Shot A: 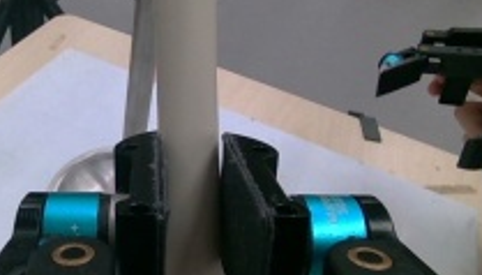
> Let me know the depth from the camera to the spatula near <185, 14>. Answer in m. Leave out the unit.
0.095
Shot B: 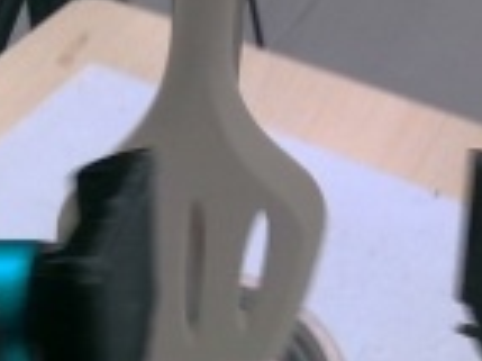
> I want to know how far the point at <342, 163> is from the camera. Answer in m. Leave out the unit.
0.460
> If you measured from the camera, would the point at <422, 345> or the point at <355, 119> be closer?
point at <422, 345>
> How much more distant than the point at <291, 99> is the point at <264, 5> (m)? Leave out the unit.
1.268
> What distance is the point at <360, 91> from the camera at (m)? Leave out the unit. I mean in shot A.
1.913
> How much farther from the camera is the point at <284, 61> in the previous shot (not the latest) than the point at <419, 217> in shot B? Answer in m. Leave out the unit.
1.523
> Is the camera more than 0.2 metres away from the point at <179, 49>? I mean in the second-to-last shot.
No.
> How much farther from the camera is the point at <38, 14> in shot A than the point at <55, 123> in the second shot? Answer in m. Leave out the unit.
0.944
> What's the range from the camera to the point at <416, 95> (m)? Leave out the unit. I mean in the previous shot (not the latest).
1.970
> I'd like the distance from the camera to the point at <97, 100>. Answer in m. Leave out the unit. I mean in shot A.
0.559
